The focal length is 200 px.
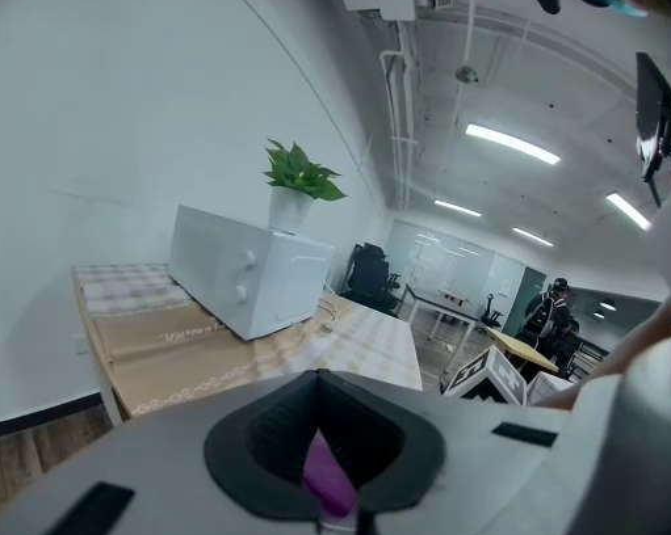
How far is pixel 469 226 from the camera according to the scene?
513.2 centimetres

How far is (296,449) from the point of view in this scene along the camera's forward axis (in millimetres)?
74

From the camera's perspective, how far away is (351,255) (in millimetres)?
3752

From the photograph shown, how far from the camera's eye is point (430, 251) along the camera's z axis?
5.466 metres

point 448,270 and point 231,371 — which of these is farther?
point 448,270

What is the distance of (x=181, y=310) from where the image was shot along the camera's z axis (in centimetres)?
40.7

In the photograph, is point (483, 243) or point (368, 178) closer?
point (368, 178)

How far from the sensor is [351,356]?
50.6cm

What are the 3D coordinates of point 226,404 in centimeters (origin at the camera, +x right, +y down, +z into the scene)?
(-4.3, 5.6, 6.2)

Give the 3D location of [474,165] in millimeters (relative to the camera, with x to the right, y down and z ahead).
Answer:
(3167, -2287, 3797)

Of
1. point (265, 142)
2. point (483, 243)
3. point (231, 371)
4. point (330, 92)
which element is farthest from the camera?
point (483, 243)

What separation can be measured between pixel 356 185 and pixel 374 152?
852mm

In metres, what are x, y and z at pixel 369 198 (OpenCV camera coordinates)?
(0.655, -1.300, 3.652)

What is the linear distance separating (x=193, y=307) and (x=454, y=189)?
6237mm

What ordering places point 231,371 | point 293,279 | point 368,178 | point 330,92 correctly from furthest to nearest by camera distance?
point 368,178 > point 330,92 > point 293,279 > point 231,371

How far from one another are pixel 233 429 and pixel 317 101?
194.5cm

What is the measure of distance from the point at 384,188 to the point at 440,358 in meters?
3.621

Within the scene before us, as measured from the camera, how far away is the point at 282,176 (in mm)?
418

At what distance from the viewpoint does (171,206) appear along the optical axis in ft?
2.294

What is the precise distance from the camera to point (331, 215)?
2.379 meters

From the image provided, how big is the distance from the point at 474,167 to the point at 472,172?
0.791 ft

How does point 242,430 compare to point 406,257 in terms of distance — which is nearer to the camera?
point 242,430

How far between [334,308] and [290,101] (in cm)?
138.9
